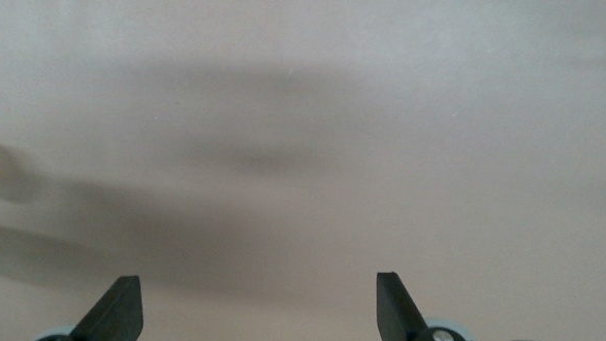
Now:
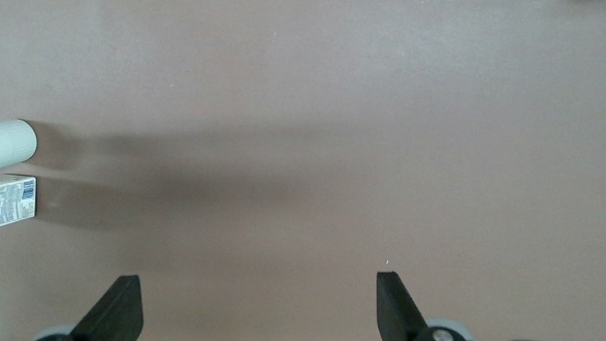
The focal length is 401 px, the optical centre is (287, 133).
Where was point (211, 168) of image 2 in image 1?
[195, 223]
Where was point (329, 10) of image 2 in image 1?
[363, 48]
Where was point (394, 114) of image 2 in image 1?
[431, 187]
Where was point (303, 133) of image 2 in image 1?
[312, 196]
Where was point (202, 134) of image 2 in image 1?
[188, 182]
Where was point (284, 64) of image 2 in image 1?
[297, 109]
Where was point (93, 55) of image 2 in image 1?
[60, 68]
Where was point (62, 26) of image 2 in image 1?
[23, 28]
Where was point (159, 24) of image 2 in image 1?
[144, 39]
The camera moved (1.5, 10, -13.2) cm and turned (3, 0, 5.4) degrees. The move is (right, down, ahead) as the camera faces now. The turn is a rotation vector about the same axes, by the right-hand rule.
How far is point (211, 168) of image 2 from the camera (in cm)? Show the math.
Match in image 1: (195, 223)
Lens distortion: small
Without the rotation = (195, 223) rotated by (-3, 0, -5.4) degrees = (204, 254)
Parallax in y = 254 - 168 = 86 px
Pixels from centre = 254 - 133 = 121 px
Depth = (focal length * move down - pixels from centre * move ahead) / parallax = (401 * 10 - 121 * (-13.2)) / 86 = (4010 - (-1597.2)) / 86 = 5607.2 / 86 = 65.2 cm
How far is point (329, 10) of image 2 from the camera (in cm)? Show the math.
Match in image 1: (363, 48)
Lens distortion: small
Without the rotation = (363, 48) rotated by (-3, 0, -5.4) degrees = (355, 63)
Parallax in y = 63 - 10 = 53 px
Pixels from centre = 63 - 133 = -70 px
Depth = (focal length * move down - pixels from centre * move ahead) / parallax = (401 * 10 - (-70) * (-13.2)) / 53 = (4010 - 924) / 53 = 3086 / 53 = 58.2 cm
